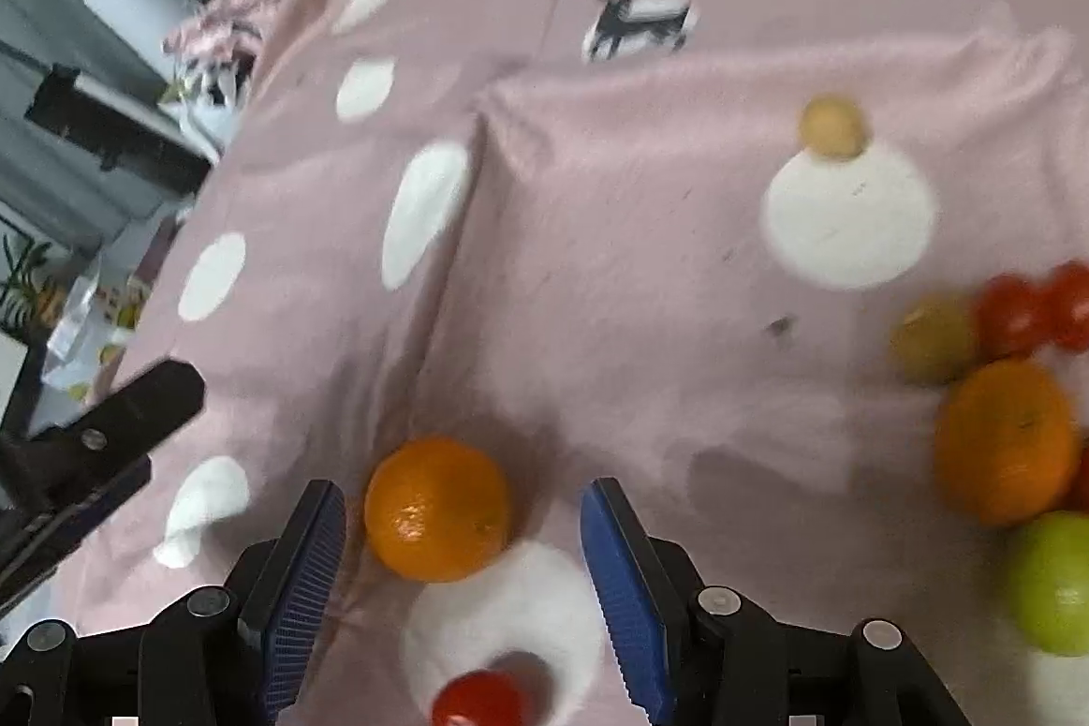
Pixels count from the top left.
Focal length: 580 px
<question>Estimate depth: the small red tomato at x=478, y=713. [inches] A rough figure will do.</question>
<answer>It's roughly 5 inches from the lens.</answer>
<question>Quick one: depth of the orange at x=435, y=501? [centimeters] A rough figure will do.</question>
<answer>Its depth is about 16 centimeters.</answer>
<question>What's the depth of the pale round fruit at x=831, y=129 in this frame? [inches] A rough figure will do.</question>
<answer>That's 7 inches.</answer>
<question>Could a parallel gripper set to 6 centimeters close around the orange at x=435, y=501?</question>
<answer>yes</answer>
